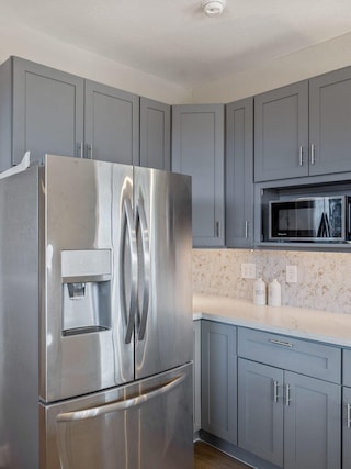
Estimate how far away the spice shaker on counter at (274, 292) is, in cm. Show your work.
Endpoints: (274, 278), (274, 306)
Physical size ≈ 20.6 cm
Size in pixels = 306 - 278 = 28 px
Focal length ≈ 390 px
Depth = focal length * physical size / size in pixels = 390 * 20.6 / 28 = 286.9 cm
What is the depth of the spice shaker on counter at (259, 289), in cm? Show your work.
Endpoints: (259, 277), (259, 305)
Physical size ≈ 21.0 cm
Size in pixels = 305 - 277 = 28 px
Depth = focal length * physical size / size in pixels = 390 * 21.0 / 28 = 292.5 cm
